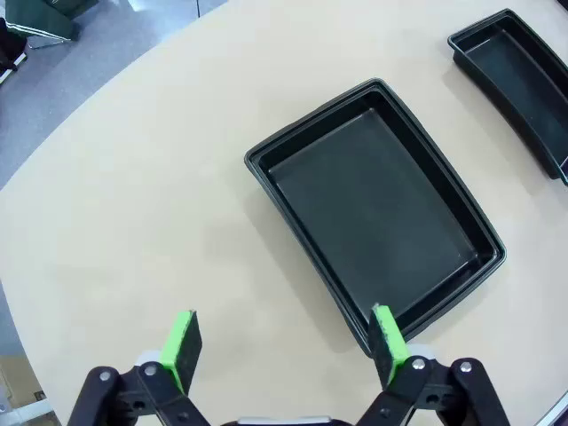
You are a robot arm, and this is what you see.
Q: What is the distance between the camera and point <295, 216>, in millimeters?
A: About 257mm from the camera.
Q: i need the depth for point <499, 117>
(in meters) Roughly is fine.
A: 0.26m or so.
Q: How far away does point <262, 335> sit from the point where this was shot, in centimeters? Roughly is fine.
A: It's about 25cm away.
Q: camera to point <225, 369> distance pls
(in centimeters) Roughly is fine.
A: Estimated at 25cm.
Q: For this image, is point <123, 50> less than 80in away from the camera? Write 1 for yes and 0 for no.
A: 1
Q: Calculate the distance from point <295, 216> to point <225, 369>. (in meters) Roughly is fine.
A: Looks like 0.15m.
